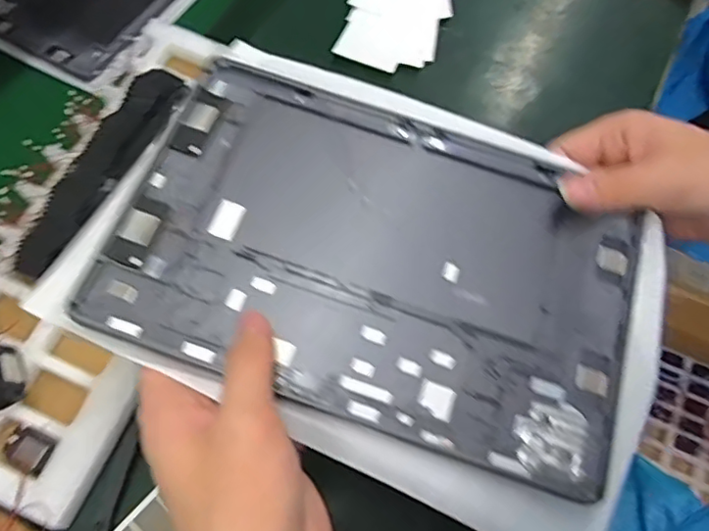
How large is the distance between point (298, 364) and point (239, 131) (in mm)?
133

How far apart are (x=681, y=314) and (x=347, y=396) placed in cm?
84.7

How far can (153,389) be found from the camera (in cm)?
26.3

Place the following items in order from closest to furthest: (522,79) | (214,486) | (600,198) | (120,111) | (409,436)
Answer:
(214,486) → (409,436) → (600,198) → (120,111) → (522,79)

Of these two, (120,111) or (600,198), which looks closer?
(600,198)

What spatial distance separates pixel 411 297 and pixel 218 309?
94mm

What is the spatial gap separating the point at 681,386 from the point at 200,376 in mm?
981

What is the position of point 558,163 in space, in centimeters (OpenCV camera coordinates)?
(11.2, -5.7, 33.0)

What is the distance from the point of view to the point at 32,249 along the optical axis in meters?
0.410

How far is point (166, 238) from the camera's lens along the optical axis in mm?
296

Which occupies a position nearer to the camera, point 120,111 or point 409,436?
point 409,436

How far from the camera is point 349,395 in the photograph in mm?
275

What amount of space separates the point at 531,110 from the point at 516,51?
0.063 metres

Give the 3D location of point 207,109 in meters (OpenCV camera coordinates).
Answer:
(-0.081, -0.086, 0.326)

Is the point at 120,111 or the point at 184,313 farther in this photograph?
the point at 120,111

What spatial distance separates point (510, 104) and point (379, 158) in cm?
26.6

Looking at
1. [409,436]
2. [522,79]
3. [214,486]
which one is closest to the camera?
[214,486]

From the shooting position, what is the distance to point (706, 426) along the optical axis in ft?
3.202

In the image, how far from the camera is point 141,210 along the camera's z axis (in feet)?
0.979

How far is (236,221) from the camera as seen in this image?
0.304 meters

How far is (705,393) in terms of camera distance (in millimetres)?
1007

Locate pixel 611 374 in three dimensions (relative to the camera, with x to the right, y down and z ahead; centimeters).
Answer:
(12.4, 5.3, 28.9)

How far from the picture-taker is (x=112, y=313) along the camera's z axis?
0.279 metres
